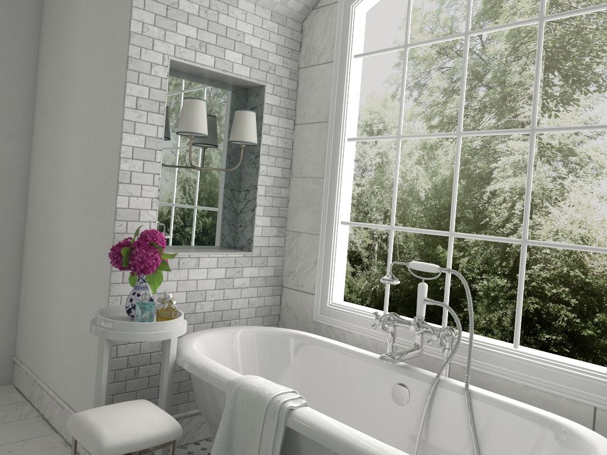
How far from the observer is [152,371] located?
297 centimetres

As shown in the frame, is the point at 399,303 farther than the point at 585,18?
Yes

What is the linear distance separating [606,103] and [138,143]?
6373mm

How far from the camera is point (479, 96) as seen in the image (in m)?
8.17

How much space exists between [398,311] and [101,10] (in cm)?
724

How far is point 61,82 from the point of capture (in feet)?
11.5

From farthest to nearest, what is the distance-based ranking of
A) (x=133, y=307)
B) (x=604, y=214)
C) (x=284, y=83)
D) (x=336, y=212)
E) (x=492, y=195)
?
(x=492, y=195)
(x=604, y=214)
(x=284, y=83)
(x=336, y=212)
(x=133, y=307)

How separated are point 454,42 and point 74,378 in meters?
7.61

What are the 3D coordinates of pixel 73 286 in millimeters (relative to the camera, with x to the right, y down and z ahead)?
(-1374, 485, 3142)

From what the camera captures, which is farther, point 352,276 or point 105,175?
point 352,276

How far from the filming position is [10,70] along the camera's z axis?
379 cm

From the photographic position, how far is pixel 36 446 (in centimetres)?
300

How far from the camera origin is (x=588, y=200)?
6.94 metres

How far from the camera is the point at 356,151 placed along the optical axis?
9944 mm

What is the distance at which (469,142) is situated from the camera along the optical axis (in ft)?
27.1

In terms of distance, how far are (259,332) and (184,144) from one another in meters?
1.23

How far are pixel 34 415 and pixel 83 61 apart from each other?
2.29 meters

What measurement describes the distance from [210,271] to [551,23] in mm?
6582

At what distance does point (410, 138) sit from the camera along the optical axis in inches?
116

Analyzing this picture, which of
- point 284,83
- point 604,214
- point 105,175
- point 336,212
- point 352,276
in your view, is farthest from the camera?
point 352,276

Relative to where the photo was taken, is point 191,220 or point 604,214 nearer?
point 191,220

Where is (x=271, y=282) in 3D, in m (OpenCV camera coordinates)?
(-0.21, 0.52, 3.54)

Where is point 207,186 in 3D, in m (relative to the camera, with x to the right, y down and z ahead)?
(-0.62, -0.12, 3.37)
